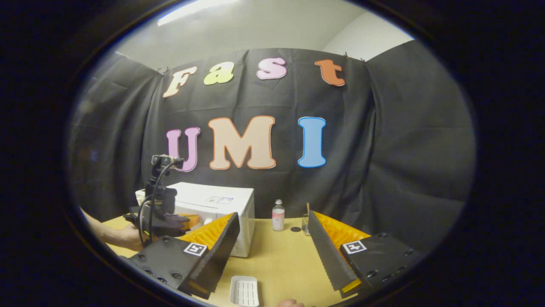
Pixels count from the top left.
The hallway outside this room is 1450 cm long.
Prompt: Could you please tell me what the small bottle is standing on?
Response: The small bottle is standing on the table.

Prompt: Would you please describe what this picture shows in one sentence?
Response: A fisheye view shows a gripper's two orange and black jaws over a table with a white box-shaped object, a small bottle and a white tray, in front of a dark curtain decorated with colourful letters.

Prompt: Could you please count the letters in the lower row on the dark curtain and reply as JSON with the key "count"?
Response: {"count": 3}

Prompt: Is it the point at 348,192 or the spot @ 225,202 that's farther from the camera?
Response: the point at 348,192

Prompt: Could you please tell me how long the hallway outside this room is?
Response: 1450 cm

